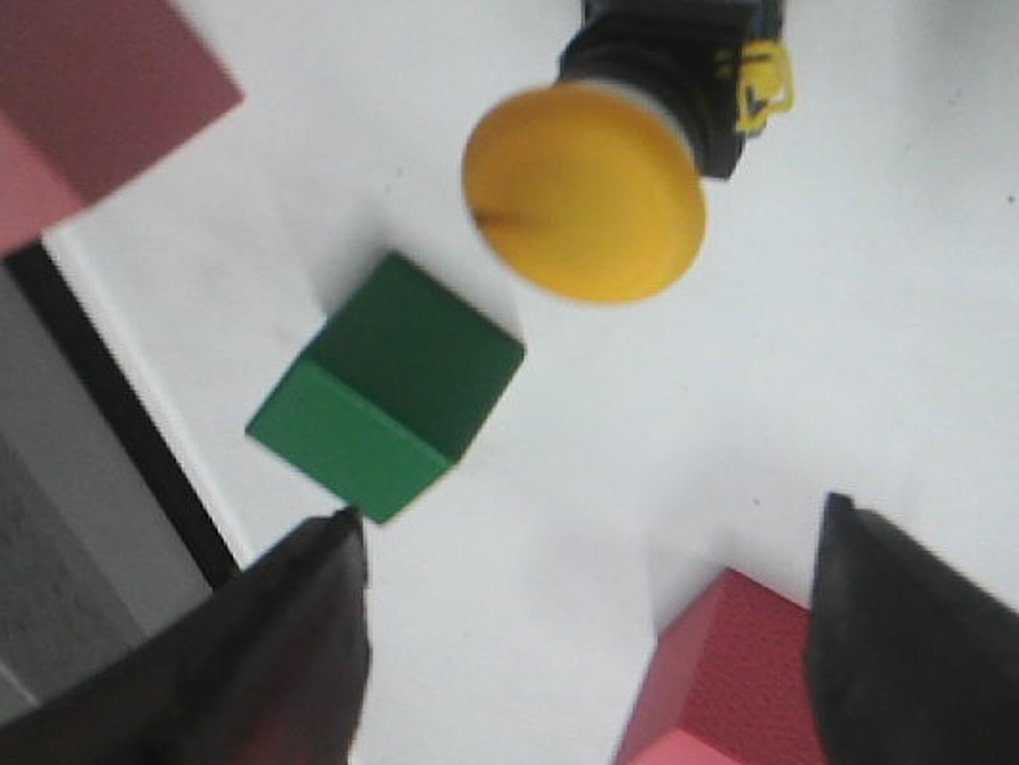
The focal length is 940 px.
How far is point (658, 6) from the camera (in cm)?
15.2
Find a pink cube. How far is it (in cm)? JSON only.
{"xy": [735, 720], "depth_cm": 25.9}
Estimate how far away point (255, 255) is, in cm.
27.1
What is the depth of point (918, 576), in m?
0.09
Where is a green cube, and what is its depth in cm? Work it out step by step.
Position in the image: (387, 389)
Edges: (322, 485), (460, 296)
Span in the image = √((460 - 322)² + (485 - 296)²) = 234 px
Real span ≈ 6.1 cm
Depth = focal length · real span / span in the image = 940 · 6.1 / 234 = 24.5 cm
